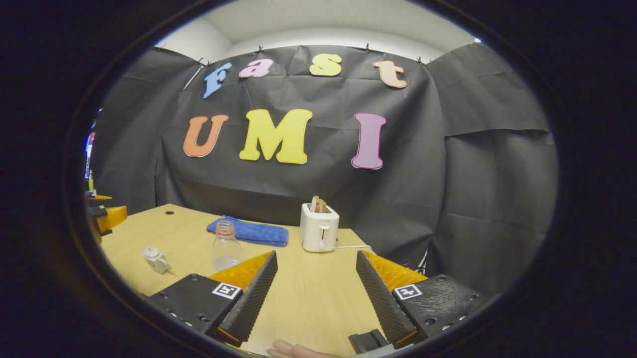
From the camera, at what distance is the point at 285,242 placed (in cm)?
59.6

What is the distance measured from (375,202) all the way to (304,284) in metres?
0.563

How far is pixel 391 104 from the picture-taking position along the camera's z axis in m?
0.680

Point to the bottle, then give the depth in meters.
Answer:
[226, 246], 0.281 meters

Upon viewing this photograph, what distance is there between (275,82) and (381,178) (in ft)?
2.947

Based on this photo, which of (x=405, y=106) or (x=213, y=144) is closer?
(x=405, y=106)

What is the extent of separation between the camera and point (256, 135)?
0.785 metres

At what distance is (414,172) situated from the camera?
2.254ft

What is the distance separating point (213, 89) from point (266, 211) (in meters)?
1.119

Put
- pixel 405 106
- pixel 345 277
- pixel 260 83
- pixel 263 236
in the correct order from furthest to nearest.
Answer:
pixel 260 83 → pixel 405 106 → pixel 263 236 → pixel 345 277

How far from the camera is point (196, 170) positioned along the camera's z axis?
2.585 feet

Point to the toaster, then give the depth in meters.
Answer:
(319, 226), 0.554 meters

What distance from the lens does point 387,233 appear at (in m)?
0.735

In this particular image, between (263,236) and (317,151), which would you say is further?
(317,151)

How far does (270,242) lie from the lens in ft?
1.905

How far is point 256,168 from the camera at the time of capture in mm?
792

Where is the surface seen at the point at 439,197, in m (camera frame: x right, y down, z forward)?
(0.595, 0.078, 0.619)

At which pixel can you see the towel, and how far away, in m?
(249, 231), 0.607 m

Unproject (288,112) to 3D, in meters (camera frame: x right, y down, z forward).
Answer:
(-0.167, -0.438, 0.766)

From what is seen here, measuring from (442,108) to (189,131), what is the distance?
1643mm

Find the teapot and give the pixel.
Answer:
[156, 259]
